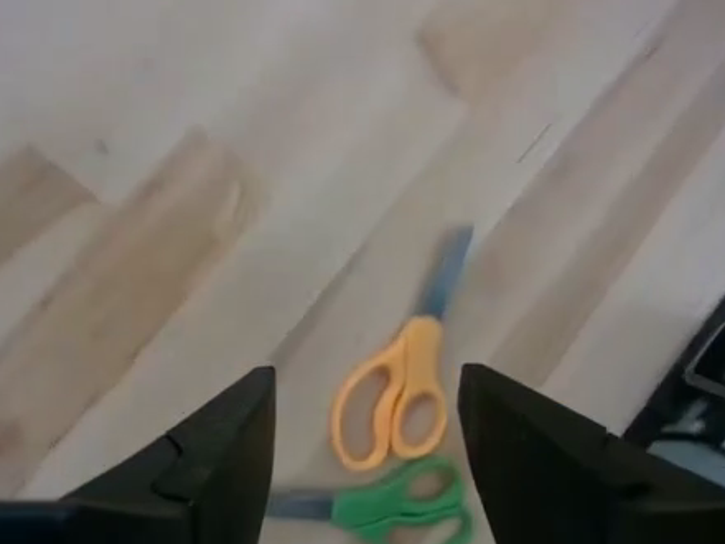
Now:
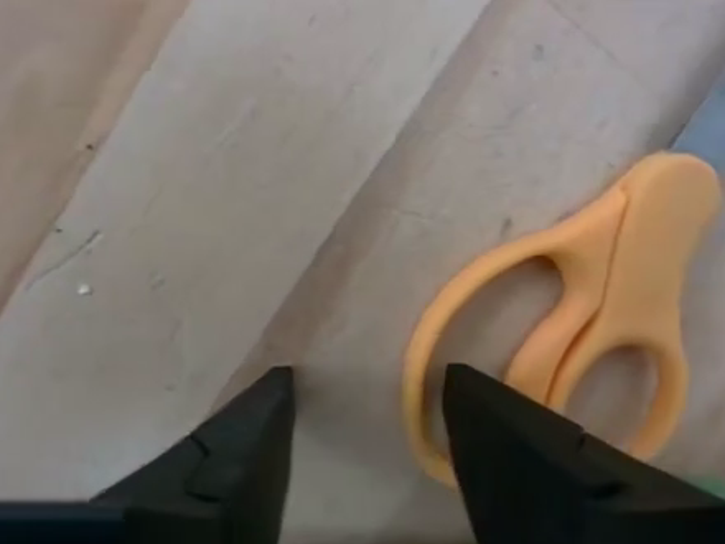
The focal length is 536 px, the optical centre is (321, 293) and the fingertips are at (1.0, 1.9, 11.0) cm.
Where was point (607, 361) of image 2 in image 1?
[416, 404]
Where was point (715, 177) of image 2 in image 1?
[436, 326]
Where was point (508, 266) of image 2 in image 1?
[365, 367]
